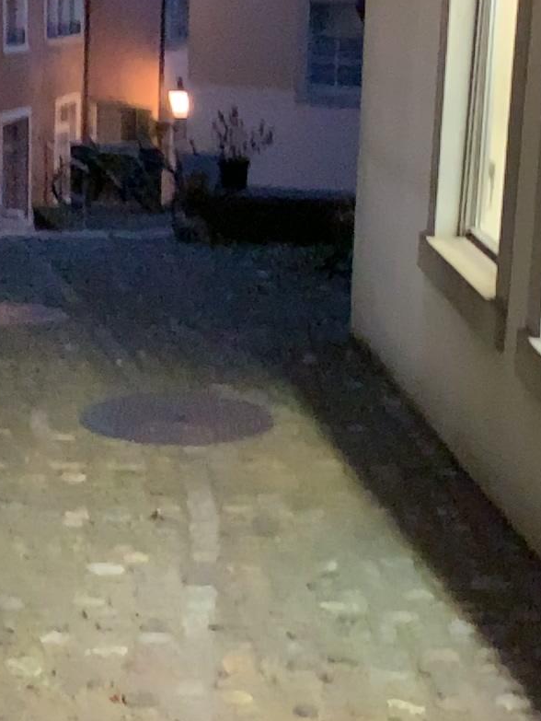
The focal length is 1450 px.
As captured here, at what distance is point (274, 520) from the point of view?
4.15 m

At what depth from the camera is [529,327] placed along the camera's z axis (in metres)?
4.13

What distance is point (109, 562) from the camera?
3794 millimetres

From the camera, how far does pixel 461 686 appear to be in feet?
10.1

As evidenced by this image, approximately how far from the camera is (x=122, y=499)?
14.0 feet

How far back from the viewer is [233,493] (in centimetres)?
437
